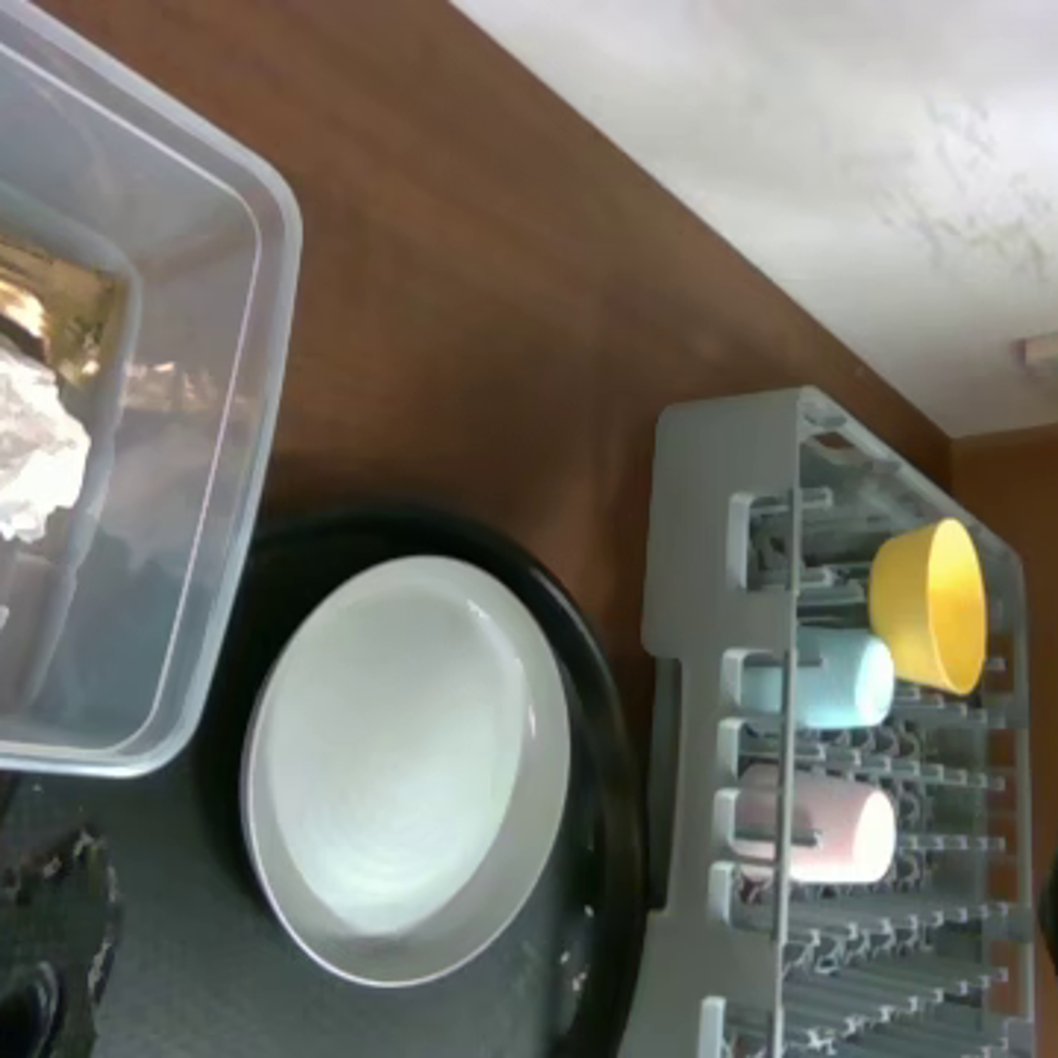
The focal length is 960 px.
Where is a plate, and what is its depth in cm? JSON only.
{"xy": [412, 733], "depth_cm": 44.8}
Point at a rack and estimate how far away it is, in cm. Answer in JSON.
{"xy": [792, 495], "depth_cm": 56.8}
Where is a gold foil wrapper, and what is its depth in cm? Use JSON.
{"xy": [51, 295], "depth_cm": 31.0}
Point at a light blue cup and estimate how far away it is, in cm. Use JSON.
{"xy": [841, 680], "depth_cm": 59.6}
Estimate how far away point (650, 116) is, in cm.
60.6
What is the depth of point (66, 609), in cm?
32.4
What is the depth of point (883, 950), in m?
0.702
